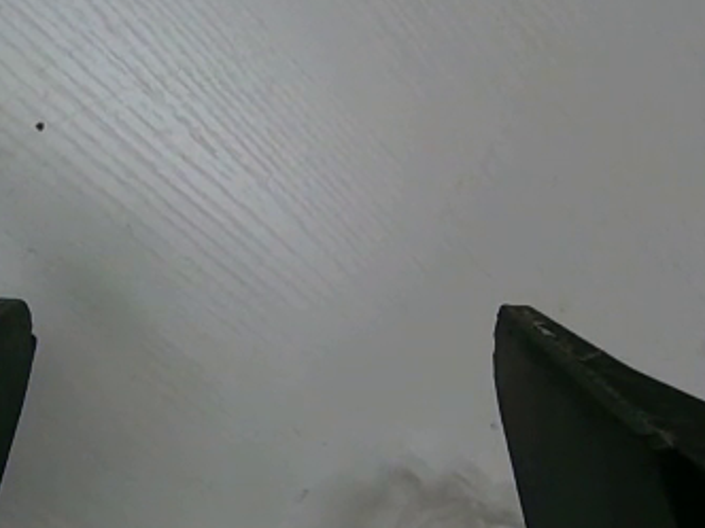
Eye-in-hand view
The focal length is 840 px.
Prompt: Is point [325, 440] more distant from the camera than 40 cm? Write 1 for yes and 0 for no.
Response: 0

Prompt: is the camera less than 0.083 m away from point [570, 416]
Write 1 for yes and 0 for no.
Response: 0

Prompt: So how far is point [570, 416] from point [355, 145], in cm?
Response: It comes to 15.7 cm.

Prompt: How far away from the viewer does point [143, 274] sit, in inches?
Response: 8.9 in.

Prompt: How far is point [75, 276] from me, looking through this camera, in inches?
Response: It's 8.5 in away.

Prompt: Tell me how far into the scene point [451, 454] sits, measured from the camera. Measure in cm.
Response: Estimated at 28.6 cm.

